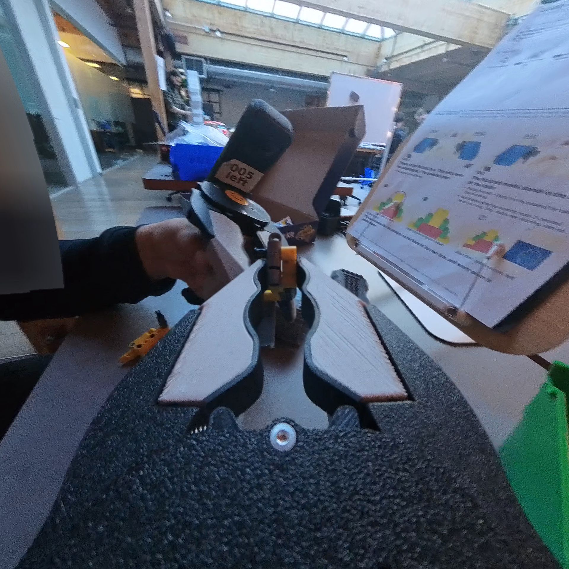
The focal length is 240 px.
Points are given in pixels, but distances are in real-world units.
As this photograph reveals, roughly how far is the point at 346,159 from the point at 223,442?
2.018 feet

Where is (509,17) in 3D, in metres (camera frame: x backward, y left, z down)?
(-4.528, -4.275, -5.062)

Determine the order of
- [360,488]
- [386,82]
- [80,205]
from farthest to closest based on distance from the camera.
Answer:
1. [80,205]
2. [386,82]
3. [360,488]

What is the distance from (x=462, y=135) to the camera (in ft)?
1.123

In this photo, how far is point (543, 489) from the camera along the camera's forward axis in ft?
0.440

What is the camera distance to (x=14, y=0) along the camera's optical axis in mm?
2818

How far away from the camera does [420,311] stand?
39.3 centimetres

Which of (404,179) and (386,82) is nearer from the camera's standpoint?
(404,179)

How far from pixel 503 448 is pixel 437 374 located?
8.68 inches

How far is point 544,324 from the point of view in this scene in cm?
22.8

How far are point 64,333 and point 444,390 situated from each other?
128.6cm

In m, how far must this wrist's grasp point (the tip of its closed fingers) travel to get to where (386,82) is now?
3.496

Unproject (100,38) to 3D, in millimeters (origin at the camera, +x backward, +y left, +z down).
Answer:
(-4606, 3548, -4755)

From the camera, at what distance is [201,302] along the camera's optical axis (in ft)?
0.874

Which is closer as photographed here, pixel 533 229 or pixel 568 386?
pixel 568 386

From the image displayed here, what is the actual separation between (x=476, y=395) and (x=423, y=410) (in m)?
0.292

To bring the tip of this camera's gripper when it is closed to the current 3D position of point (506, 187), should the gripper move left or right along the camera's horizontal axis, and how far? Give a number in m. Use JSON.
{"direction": "right", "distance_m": 0.263}

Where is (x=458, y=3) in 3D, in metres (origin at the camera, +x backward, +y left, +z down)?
(-4.436, -3.224, -5.218)

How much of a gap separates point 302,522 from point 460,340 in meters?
0.390

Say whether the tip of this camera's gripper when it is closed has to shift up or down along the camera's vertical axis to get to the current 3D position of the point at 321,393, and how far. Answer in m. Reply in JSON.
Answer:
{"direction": "down", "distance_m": 0.046}

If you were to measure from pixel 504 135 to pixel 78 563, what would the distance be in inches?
18.35

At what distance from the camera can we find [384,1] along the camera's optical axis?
4.282 m

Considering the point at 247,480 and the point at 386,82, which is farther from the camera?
the point at 386,82

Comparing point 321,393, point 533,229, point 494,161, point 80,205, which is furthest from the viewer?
point 80,205

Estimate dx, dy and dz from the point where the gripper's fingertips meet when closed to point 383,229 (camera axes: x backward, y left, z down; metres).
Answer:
(-0.252, -0.169, -0.079)

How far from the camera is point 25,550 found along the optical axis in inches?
5.89

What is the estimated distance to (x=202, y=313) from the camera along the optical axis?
0.302 feet
